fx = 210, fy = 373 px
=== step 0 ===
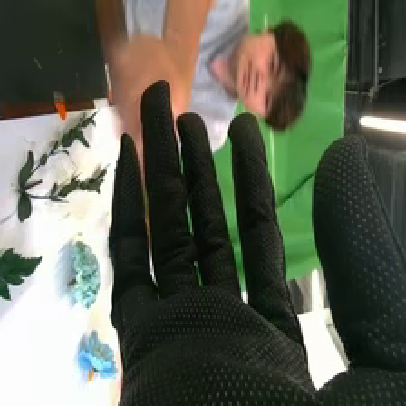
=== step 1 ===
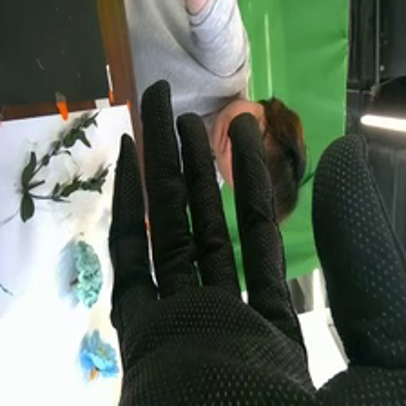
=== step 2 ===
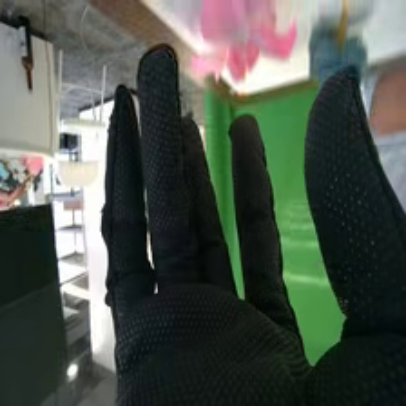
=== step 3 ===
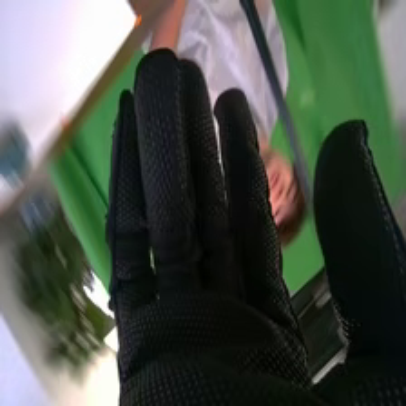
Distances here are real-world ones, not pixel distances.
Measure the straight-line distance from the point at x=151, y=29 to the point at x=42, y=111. about 0.187 m
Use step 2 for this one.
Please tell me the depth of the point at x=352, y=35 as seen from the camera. about 0.175 m
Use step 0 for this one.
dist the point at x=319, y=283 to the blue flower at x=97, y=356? about 4.395 m
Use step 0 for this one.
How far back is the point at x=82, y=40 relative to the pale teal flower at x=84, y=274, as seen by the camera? about 0.061 m
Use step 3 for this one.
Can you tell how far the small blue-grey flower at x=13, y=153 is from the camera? about 0.250 m
